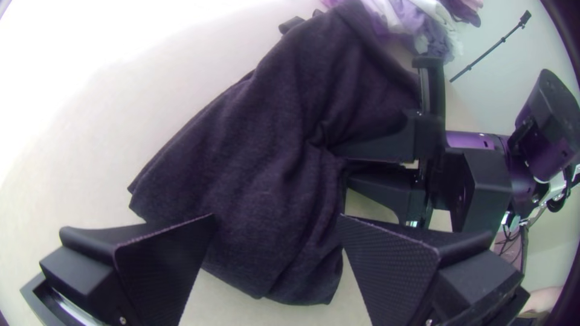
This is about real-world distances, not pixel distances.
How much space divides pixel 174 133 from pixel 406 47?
1.566 feet

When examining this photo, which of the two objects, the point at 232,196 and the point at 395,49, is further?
the point at 395,49

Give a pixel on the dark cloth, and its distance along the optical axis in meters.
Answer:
(242, 175), 0.122 meters

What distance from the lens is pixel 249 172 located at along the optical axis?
0.404ft

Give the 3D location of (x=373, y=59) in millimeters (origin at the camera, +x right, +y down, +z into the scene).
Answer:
(87, -96, 152)

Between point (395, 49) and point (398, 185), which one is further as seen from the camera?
point (395, 49)

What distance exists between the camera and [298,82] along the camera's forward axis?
136 mm

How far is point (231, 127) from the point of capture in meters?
0.124

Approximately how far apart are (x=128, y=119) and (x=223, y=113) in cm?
10.0

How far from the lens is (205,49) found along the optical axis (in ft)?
0.630

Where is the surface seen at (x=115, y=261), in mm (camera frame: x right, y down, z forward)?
(-41, 24, 38)

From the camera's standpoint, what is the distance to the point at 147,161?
14.5 cm

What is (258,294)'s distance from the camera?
120 millimetres

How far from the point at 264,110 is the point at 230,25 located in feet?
0.565

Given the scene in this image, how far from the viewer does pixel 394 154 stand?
13.1 centimetres

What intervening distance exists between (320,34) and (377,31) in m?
0.213

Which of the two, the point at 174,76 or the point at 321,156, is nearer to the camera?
the point at 321,156

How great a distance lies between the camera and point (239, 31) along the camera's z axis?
0.700 feet
